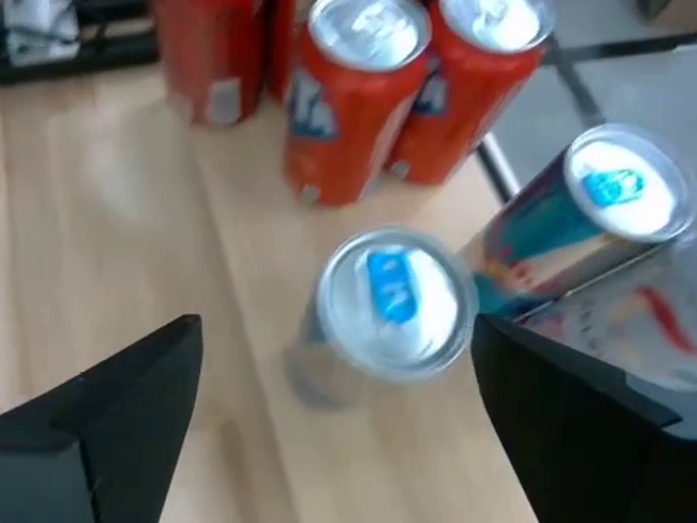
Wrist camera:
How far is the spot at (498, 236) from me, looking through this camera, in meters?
I'd estimate 0.238 meters.
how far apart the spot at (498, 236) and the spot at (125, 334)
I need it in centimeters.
It's about 23.8 centimeters.
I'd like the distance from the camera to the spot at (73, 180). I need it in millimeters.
The depth is 333 millimeters.
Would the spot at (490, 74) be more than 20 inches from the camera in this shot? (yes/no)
no
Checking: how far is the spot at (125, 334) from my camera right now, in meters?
0.301 meters from the camera.
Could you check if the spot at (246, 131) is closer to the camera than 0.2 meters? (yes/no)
no
